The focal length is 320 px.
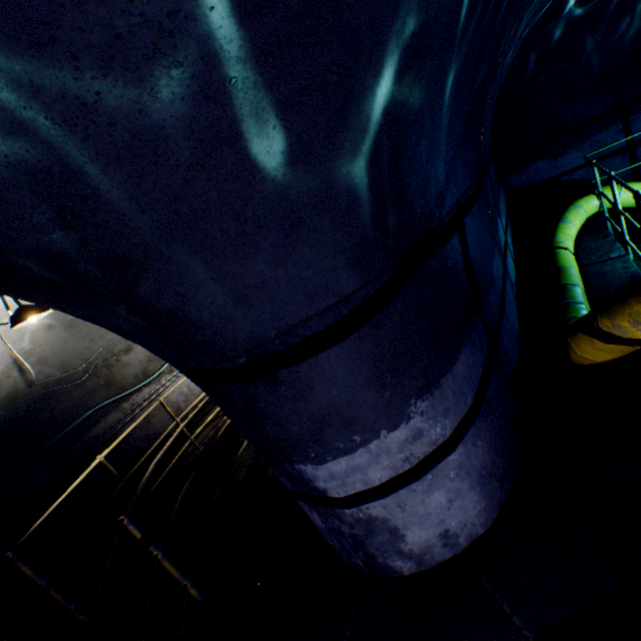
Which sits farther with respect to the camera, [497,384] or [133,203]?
[497,384]

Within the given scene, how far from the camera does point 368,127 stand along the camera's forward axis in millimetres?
1371

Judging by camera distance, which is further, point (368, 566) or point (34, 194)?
point (368, 566)

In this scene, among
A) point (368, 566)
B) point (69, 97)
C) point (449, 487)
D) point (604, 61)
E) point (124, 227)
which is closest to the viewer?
point (69, 97)

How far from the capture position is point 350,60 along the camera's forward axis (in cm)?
116

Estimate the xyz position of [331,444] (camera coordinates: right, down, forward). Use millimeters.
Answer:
(68, 801, 2076)

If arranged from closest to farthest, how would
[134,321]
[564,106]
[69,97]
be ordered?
[69,97], [134,321], [564,106]

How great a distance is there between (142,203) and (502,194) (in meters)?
7.30

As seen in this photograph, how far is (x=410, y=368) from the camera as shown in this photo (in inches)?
79.9

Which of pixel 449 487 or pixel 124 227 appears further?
pixel 449 487

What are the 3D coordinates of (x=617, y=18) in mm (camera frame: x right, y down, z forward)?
(5172, -5259, 5582)

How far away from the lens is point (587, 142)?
690 cm

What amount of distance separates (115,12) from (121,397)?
708 cm

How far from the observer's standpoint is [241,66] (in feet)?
3.21

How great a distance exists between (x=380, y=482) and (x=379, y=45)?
7.75ft

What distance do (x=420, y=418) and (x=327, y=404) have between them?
665 mm

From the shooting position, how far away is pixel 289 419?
6.58 feet

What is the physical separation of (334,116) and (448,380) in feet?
5.80

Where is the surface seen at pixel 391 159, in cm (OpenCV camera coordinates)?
(34, -78, 156)

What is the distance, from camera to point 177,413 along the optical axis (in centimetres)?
746

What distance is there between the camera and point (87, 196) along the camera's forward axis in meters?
1.09

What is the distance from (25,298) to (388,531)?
271cm

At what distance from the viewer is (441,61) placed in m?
1.56
